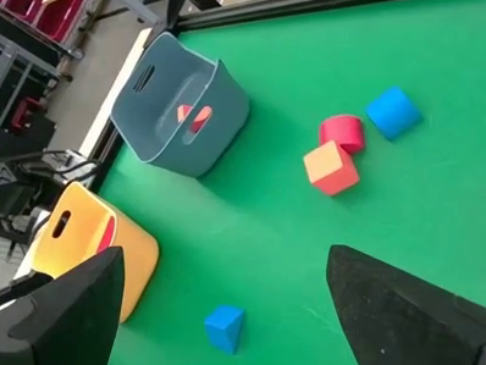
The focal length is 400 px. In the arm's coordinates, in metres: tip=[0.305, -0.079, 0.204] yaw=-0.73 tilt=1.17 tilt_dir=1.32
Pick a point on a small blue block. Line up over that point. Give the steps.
Small blue block: at (395, 114)
Going straight down, the gripper lands at: (473, 361)
Error right in the image ≈ 0.015 m (as if seen from straight overhead; perspective puts the point's pixel left of the landing spot)
Error up in the image ≈ 0.178 m
Image right, in the arm's axes = (cos(yaw), sin(yaw)) = (cos(-0.73), sin(-0.73)) = (0.745, -0.667)
Image up, in the arm's axes = (-sin(yaw), cos(yaw)) = (0.667, 0.745)
Move = error right * image right + error up * image up = 0.015 * (0.745, -0.667) + 0.178 * (0.667, 0.745) = (0.130, 0.123) m
New position = tip + move = (0.305, -0.079) + (0.130, 0.123) = (0.435, 0.044) m
Length of the move = sqrt(0.130^2 + 0.123^2) = 0.179 m
Lined up already (within 0.02 m)? 0.179 >= 0.02, so no
